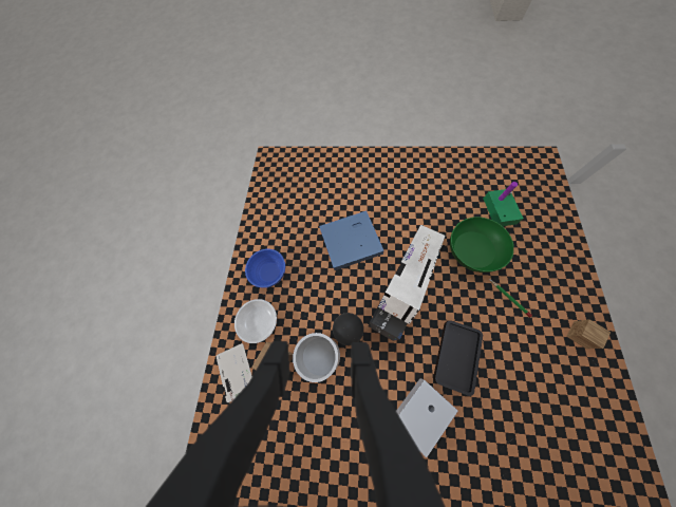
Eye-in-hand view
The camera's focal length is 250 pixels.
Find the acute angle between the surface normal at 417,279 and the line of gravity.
About 30°
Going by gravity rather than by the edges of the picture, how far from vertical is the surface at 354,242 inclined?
About 90°
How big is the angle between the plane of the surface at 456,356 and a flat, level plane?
About 0°
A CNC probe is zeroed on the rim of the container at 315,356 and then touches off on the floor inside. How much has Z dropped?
About 57mm
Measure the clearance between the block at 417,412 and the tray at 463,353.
About 12mm
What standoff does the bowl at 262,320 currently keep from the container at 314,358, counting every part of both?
About 61mm
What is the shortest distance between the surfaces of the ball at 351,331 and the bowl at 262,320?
About 108mm
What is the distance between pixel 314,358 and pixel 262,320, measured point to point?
About 125mm
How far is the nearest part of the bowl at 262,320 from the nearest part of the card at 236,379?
About 17mm
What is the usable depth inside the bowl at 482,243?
About 32mm
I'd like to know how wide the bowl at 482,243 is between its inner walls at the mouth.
About 111mm
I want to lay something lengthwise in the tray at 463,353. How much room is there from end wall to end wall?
About 101mm
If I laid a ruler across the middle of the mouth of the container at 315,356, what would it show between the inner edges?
About 65mm
